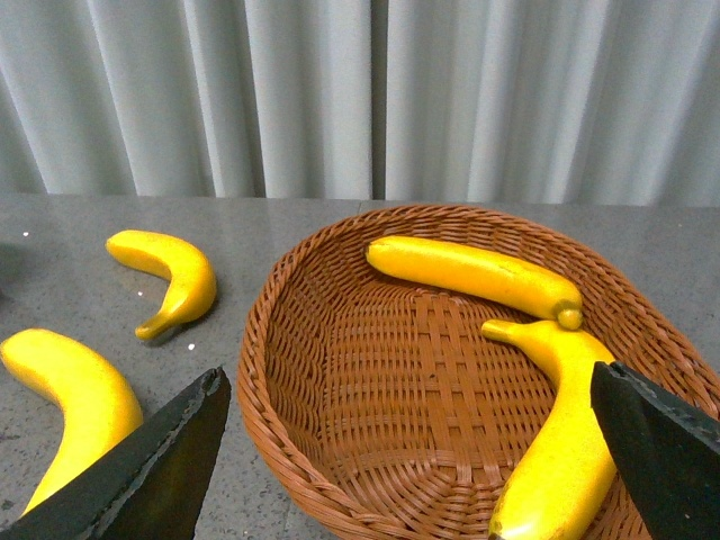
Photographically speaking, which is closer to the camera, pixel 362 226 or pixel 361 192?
pixel 362 226

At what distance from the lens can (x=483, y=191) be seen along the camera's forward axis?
2.088 feet

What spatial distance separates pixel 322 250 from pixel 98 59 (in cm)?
46.9

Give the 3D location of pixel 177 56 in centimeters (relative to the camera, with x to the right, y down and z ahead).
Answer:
(-24.6, -29.3, 59.5)

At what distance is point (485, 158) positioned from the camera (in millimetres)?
611

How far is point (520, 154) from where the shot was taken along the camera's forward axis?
0.63m

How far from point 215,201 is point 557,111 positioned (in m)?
0.48

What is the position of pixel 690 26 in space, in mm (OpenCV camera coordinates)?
(381, -289, 515)

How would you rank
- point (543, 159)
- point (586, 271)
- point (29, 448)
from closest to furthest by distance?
1. point (29, 448)
2. point (586, 271)
3. point (543, 159)

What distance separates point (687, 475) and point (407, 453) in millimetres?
194

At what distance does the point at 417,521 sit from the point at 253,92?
561 mm

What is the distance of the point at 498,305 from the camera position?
1.230 feet

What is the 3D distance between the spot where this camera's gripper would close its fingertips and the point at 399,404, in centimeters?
19.6

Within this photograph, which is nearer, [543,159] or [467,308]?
[467,308]

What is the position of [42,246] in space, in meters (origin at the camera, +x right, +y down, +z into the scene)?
(-0.369, -0.033, 0.513)

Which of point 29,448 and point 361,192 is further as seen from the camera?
point 361,192

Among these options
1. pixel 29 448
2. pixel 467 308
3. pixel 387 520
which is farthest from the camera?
pixel 467 308

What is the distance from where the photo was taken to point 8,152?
2.187ft

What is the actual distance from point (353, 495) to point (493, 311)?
7.83 inches

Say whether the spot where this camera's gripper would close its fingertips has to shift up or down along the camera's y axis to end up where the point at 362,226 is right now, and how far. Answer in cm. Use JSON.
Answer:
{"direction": "up", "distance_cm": 6.6}

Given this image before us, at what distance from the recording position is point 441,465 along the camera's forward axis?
248 mm

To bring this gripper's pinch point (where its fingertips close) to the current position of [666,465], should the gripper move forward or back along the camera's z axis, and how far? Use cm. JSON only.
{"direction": "back", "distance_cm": 2.2}

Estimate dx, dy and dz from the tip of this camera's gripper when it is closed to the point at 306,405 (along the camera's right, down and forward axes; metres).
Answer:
(-0.041, 0.057, 0.172)

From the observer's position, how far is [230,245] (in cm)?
51.0

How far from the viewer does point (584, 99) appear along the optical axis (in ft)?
1.82

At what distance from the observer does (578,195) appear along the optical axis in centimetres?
64.6

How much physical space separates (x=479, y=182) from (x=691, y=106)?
0.27m
